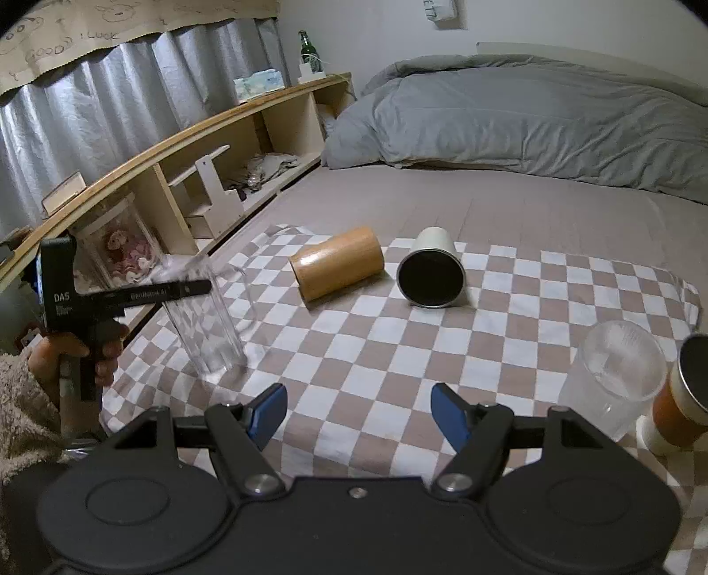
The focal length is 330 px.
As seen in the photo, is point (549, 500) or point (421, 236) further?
point (421, 236)

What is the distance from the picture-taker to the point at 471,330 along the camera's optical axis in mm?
370

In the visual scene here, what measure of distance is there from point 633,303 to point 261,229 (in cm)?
80.1

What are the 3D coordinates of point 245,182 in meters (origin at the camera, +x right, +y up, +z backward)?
(-0.383, 0.411, -0.985)

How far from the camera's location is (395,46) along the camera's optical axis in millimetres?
1040

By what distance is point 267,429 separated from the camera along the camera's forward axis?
0.351ft

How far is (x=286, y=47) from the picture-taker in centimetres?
117.5

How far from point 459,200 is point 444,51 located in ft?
2.555

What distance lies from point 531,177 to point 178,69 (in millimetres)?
1215

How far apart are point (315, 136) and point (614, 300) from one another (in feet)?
3.747

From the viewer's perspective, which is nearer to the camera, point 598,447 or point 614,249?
point 598,447

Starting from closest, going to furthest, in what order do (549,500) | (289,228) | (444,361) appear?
(549,500) < (444,361) < (289,228)

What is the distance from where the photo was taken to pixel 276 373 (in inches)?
15.11

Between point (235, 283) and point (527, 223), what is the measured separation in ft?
2.021

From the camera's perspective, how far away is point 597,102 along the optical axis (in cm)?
70.8

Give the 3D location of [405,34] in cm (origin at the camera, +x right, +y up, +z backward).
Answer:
(17.7, 110.8, -99.0)

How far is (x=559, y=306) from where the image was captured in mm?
362

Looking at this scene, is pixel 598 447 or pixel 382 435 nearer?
pixel 598 447

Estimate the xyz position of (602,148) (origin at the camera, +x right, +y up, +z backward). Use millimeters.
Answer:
(722, 474, -704)

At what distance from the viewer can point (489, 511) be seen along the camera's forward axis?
46mm

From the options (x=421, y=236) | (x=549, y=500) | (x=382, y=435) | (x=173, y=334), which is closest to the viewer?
(x=549, y=500)

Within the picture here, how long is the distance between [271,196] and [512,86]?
2.880 feet

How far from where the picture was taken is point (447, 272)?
1.274 ft
